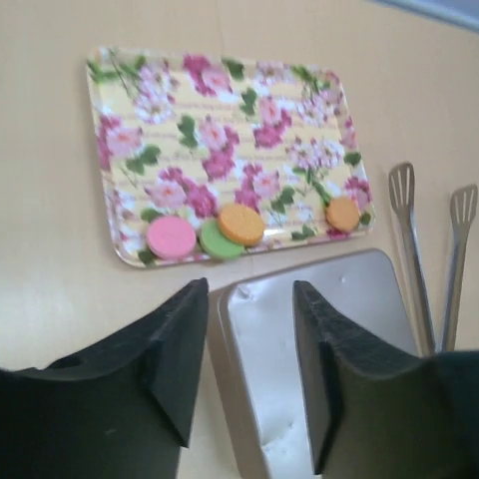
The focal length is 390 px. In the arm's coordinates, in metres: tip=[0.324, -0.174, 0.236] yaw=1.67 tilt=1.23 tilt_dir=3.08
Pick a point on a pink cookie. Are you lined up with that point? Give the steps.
Pink cookie: pixel (171, 239)
Where the gripper would land, going straight down: (154, 332)
Error right in the picture: about 0.006 m
Error up in the picture: about 0.081 m
Picture right, in the arm's axes = (cos(yaw), sin(yaw)) = (cos(1.67), sin(1.67)) = (-0.099, 0.995)
Picture up, in the arm's axes = (-sin(yaw), cos(yaw)) = (-0.995, -0.099)
Move = error right * picture right + error up * picture up = 0.006 * (-0.099, 0.995) + 0.081 * (-0.995, -0.099) = (-0.081, -0.002) m
New position = tip + move = (0.324, -0.174) + (-0.081, -0.002) = (0.243, -0.176) m
Length of the move = sqrt((-0.081)^2 + (-0.002)^2) = 0.081 m
Lined up (within 0.02 m)? 0.081 >= 0.02, so no
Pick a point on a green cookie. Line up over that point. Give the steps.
Green cookie: pixel (220, 242)
Where the gripper would land, going straight down: (154, 332)
Error right in the picture: about 0.050 m
Error up in the picture: about 0.081 m
Picture right, in the arm's axes = (cos(yaw), sin(yaw)) = (cos(1.67), sin(1.67)) = (-0.099, 0.995)
Picture up, in the arm's axes = (-sin(yaw), cos(yaw)) = (-0.995, -0.099)
Move = error right * picture right + error up * picture up = 0.050 * (-0.099, 0.995) + 0.081 * (-0.995, -0.099) = (-0.086, 0.042) m
New position = tip + move = (0.324, -0.174) + (-0.086, 0.042) = (0.238, -0.132) m
Length of the move = sqrt((-0.086)^2 + 0.042^2) = 0.096 m
Lined up before moving (within 0.02 m)? 0.096 >= 0.02, so no
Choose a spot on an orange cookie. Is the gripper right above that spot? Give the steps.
Orange cookie: pixel (240, 225)
Where the gripper would land, going straight down: (154, 332)
Error right in the picture: about 0.068 m
Error up in the picture: about 0.101 m
Picture right, in the arm's axes = (cos(yaw), sin(yaw)) = (cos(1.67), sin(1.67)) = (-0.099, 0.995)
Picture up, in the arm's axes = (-sin(yaw), cos(yaw)) = (-0.995, -0.099)
Move = error right * picture right + error up * picture up = 0.068 * (-0.099, 0.995) + 0.101 * (-0.995, -0.099) = (-0.107, 0.058) m
New position = tip + move = (0.324, -0.174) + (-0.107, 0.058) = (0.217, -0.116) m
Length of the move = sqrt((-0.107)^2 + 0.058^2) = 0.122 m
Lined up (within 0.02 m)? 0.122 >= 0.02, so no
